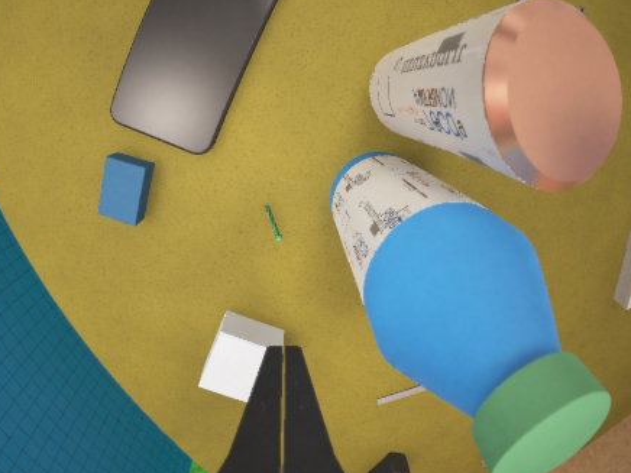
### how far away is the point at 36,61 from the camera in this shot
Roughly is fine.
16 cm

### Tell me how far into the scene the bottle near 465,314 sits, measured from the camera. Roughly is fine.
8 cm

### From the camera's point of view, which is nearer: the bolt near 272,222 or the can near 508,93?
the can

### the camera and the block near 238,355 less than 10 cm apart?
no

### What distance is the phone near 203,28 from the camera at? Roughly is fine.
16 cm

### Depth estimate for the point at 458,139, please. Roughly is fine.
10 cm

